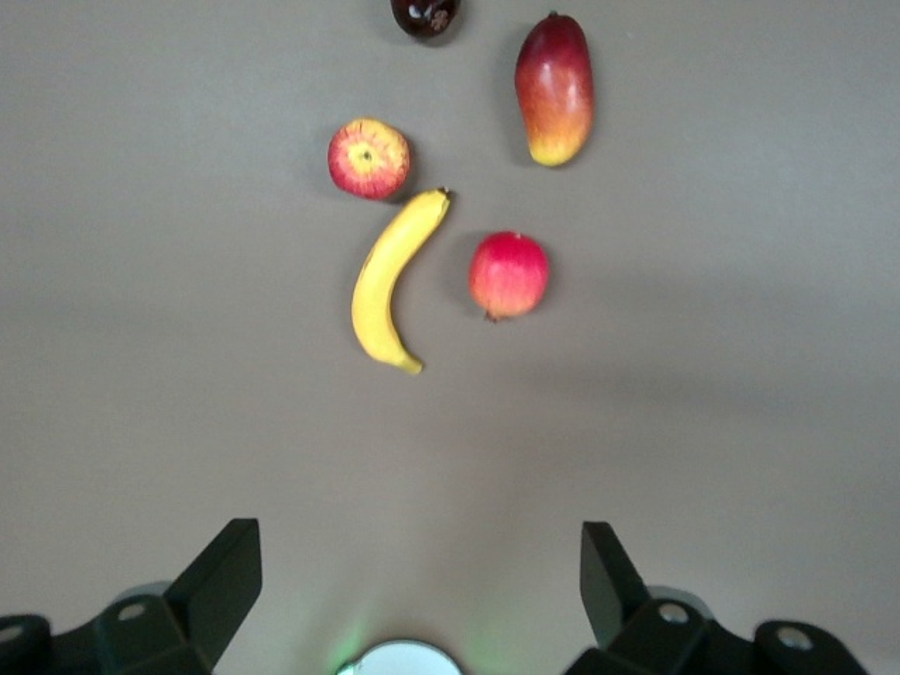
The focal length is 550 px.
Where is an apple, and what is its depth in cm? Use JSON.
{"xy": [367, 151], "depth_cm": 47.7}
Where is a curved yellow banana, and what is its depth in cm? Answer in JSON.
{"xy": [411, 228], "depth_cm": 52.0}
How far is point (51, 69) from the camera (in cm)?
53.6
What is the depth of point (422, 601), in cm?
67.8
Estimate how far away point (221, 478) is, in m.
0.650
